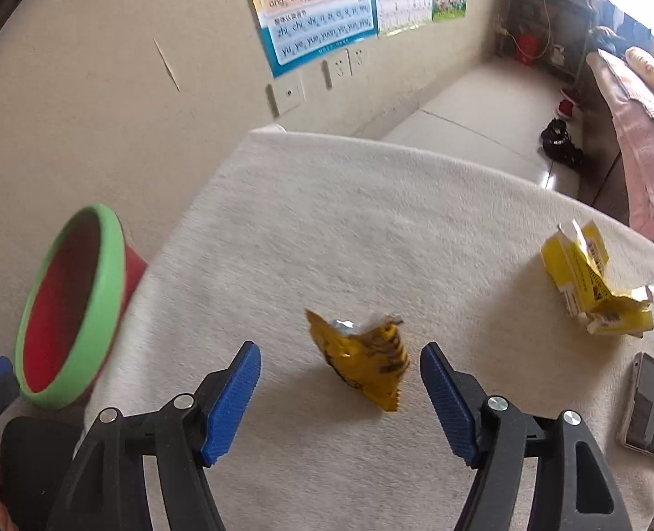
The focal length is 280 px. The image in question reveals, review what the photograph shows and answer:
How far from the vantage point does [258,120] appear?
528 millimetres

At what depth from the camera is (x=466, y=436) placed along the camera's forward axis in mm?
62

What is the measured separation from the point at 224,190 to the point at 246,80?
36.8cm

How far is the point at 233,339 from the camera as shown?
0.546 feet

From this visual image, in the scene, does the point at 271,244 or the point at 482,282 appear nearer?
the point at 482,282

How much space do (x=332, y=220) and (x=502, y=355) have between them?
144 millimetres

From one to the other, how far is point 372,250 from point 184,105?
17.33 inches

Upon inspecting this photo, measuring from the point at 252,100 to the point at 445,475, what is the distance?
62.5cm

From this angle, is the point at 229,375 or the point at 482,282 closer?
the point at 229,375

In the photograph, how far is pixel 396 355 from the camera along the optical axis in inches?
4.20

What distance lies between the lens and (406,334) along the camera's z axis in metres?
0.15

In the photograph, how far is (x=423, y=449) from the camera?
0.385 ft

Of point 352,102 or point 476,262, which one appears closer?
point 476,262

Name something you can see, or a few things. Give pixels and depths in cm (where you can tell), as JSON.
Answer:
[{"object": "bin", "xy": [107, 298], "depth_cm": 18.6}, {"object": "crumpled yellow snack wrapper", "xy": [362, 357], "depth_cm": 10.8}, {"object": "torn yellow box", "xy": [590, 284]}, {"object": "table", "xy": [339, 207], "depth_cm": 20.3}]

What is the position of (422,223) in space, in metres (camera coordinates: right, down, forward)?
(0.066, -0.029, 0.185)

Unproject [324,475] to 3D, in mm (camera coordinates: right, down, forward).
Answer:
(-3, 111, 119)

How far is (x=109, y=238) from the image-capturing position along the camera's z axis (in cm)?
20.9

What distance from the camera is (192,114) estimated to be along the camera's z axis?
40.9cm
